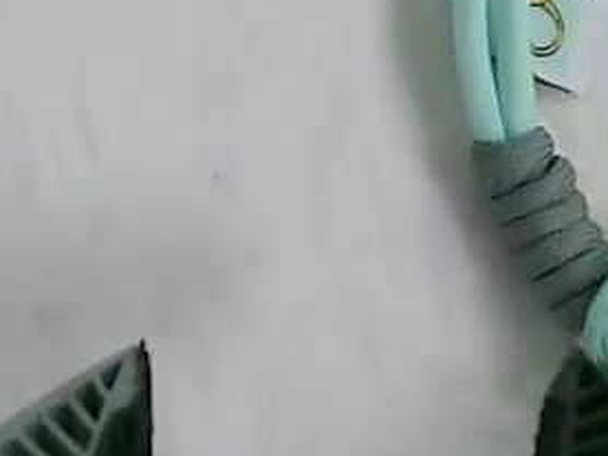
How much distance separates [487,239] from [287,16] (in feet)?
0.20

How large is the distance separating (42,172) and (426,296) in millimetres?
79

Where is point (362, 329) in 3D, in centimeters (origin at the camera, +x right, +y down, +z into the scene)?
(1.1, 1.9, 19.1)

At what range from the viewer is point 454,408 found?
0.622 feet

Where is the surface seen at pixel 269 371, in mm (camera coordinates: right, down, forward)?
(-7, 27, 189)

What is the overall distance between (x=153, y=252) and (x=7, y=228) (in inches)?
1.16

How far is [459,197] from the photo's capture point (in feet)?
0.65

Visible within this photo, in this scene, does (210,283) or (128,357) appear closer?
(128,357)

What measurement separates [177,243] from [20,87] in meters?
0.05

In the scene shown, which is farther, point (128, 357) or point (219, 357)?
point (219, 357)

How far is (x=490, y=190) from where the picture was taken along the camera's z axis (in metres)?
0.19

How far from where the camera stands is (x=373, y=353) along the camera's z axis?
0.19 m

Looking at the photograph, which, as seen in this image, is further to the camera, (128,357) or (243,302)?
(243,302)

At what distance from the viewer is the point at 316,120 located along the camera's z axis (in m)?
0.20

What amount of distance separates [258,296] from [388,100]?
0.05 meters

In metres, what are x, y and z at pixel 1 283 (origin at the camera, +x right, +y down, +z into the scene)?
(-0.059, 0.011, 0.190)

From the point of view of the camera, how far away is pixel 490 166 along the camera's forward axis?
0.622 ft

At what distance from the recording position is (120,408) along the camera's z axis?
0.12m

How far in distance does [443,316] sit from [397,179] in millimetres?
28

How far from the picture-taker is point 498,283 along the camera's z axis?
194 millimetres

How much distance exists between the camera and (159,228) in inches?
7.61
